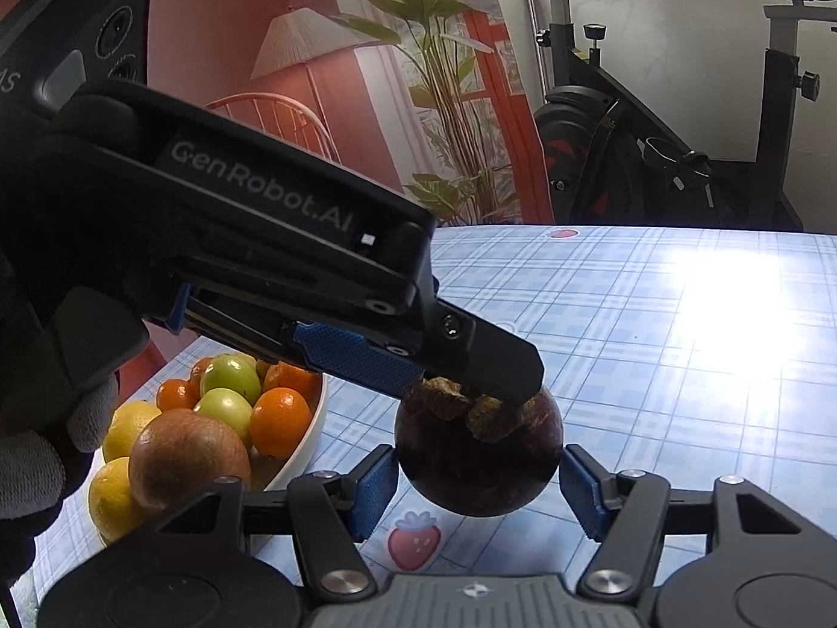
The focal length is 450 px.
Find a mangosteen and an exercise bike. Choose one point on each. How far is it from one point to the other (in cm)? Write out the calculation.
Mangosteen: at (473, 454), depth ≈ 12.0 cm
Exercise bike: at (617, 165), depth ≈ 99.9 cm
Offset across the image ≈ 58.3 cm
Depth offset = 99.9 − 12.0 = 87.9 cm
Straight-line distance = √(offset across the image² + depth offset²) = √(58.3² + 87.9²) = 105.5 cm
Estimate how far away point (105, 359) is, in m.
0.086
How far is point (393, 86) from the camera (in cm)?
85.0
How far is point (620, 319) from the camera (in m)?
0.266
